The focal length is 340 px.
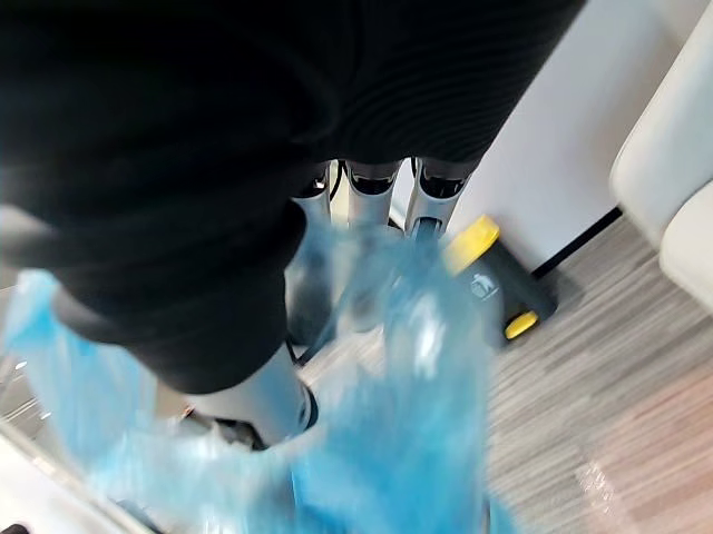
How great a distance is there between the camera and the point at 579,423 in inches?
32.23

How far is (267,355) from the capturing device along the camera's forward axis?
75 mm

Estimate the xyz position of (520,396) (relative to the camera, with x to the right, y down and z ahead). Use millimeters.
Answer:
(520, 344, 1005)

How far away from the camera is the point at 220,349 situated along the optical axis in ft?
0.220

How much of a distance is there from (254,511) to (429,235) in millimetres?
104

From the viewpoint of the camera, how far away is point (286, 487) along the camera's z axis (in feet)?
0.341

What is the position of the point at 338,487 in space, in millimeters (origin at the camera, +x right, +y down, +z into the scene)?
(-2, 64, 105)

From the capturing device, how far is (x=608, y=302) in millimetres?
1009

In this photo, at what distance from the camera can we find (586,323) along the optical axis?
1.015 m

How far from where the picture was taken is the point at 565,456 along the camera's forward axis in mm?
790

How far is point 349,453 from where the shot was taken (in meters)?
0.151

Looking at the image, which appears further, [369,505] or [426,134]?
[369,505]

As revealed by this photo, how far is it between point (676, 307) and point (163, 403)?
115.0 centimetres

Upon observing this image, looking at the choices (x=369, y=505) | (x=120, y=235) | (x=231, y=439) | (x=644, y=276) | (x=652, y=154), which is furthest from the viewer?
(x=644, y=276)

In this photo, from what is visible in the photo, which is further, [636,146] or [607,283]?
[607,283]

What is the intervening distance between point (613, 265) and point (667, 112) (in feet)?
2.216

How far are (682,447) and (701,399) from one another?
0.111 m

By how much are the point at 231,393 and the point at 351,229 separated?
66mm

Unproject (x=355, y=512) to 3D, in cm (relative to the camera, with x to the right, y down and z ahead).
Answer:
(0.3, 7.2, 10.5)

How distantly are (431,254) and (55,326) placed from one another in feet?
0.413

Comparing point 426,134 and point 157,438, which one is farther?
point 157,438

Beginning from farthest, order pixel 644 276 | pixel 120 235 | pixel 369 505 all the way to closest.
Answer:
pixel 644 276 → pixel 369 505 → pixel 120 235

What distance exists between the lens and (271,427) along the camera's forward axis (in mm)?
86
